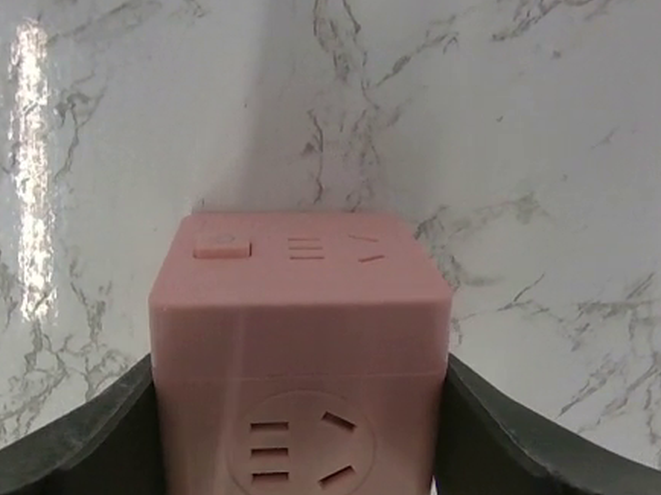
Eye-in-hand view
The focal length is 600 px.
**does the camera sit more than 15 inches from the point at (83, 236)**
Nope

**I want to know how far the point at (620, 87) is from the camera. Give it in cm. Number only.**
16.5

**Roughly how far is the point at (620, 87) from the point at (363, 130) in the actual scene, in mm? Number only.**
71

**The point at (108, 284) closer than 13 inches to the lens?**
Yep

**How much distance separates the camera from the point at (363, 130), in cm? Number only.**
16.1

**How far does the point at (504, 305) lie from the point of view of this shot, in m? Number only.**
0.183

